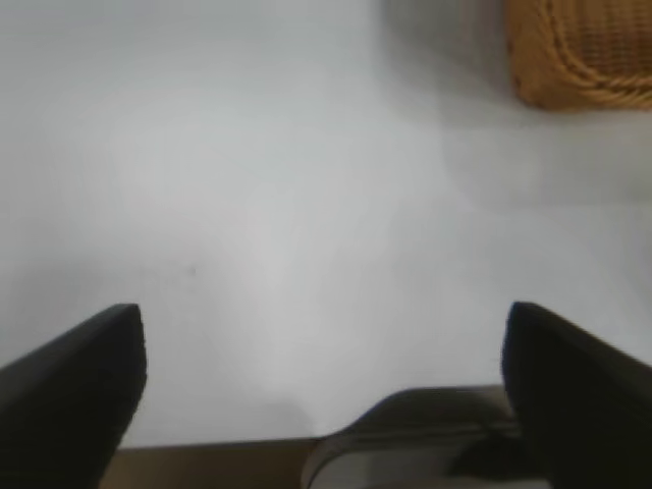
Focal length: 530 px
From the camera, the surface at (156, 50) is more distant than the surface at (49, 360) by 253 mm.
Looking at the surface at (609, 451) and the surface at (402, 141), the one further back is the surface at (402, 141).
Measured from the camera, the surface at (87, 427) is 97 mm away.
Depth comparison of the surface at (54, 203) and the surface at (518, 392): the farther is the surface at (54, 203).
